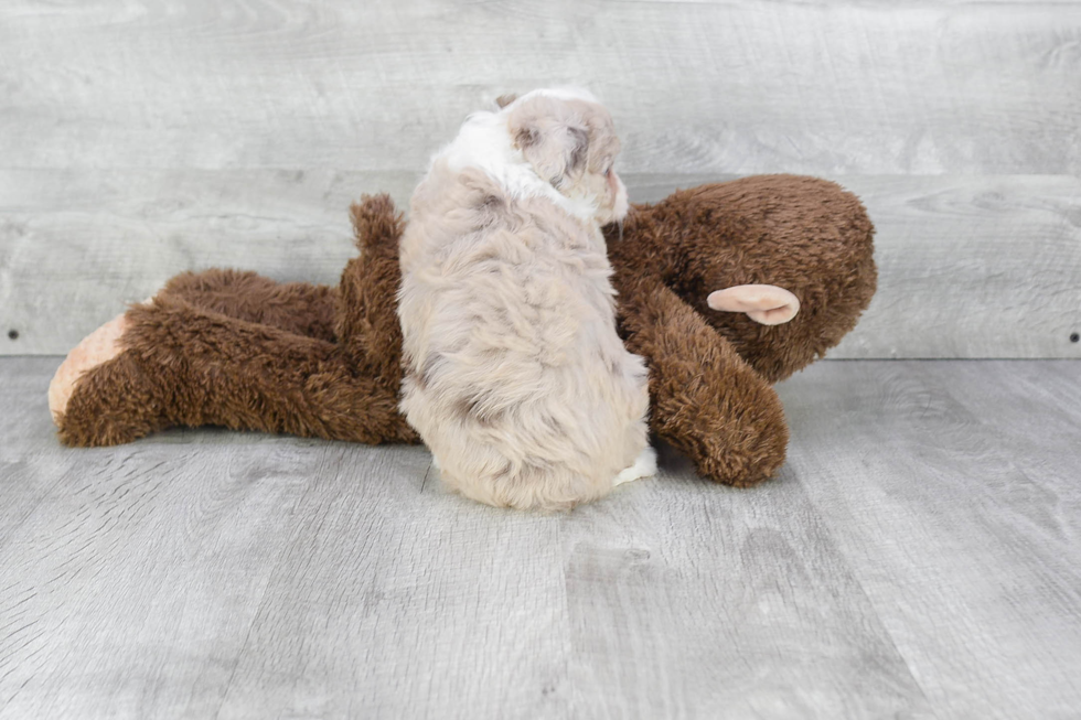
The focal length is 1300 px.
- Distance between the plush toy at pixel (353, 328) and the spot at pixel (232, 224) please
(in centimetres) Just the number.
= 20.9
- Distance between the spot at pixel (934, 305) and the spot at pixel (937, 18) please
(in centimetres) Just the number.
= 23.1
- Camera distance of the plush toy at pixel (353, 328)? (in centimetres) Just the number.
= 89.5
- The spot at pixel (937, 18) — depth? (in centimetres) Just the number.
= 101.1
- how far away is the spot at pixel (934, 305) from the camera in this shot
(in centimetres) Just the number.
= 107.4
